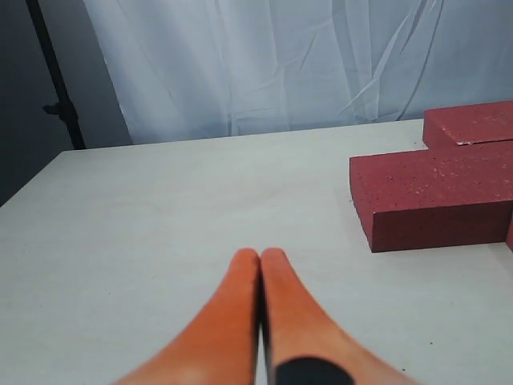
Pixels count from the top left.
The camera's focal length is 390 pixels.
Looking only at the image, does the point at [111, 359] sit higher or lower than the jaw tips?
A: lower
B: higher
A
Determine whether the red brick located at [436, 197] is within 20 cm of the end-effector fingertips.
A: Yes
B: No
B
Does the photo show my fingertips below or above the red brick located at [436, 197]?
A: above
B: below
B
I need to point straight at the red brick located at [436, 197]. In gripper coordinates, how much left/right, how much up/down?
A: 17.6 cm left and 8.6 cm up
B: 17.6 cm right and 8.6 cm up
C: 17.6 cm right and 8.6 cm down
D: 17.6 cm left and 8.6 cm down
C
